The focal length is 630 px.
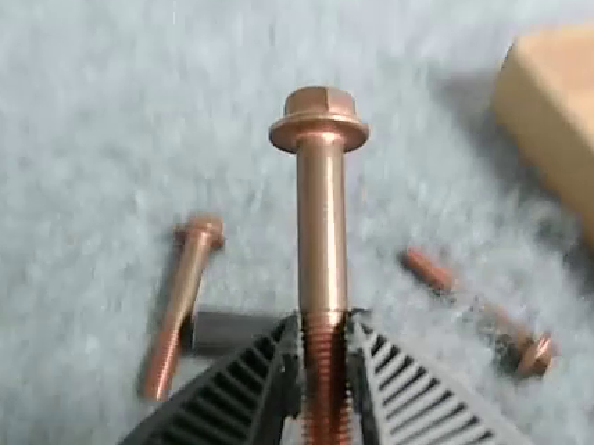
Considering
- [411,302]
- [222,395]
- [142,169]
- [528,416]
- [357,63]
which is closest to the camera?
[222,395]

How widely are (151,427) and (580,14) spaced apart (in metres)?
0.385

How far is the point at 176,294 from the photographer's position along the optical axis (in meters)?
0.237

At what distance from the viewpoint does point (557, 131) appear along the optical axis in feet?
0.911

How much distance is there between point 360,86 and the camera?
328mm

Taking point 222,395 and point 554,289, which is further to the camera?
point 554,289

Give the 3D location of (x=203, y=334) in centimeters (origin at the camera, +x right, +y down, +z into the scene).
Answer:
(-3.3, 4.0, 22.5)

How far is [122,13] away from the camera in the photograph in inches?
13.55

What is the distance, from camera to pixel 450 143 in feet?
1.016

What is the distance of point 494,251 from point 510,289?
0.019 meters

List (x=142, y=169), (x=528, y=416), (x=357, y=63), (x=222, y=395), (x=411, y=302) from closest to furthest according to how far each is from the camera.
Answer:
(x=222, y=395)
(x=528, y=416)
(x=411, y=302)
(x=142, y=169)
(x=357, y=63)

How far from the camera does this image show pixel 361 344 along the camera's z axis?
118mm

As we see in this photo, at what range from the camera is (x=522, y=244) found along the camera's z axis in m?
0.276

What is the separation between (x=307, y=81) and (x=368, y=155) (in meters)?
0.057

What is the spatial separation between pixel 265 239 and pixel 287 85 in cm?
9.7

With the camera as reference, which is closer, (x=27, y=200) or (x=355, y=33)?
(x=27, y=200)

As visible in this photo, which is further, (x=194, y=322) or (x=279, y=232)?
(x=279, y=232)

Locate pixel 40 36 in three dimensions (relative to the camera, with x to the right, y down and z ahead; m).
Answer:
(-0.128, -0.093, 0.328)

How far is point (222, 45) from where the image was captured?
0.337 meters

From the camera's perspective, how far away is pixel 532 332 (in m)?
0.249

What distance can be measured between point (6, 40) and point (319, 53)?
0.513ft

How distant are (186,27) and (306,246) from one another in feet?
0.775

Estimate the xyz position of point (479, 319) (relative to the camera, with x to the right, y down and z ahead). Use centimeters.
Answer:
(7.5, 4.0, 25.1)
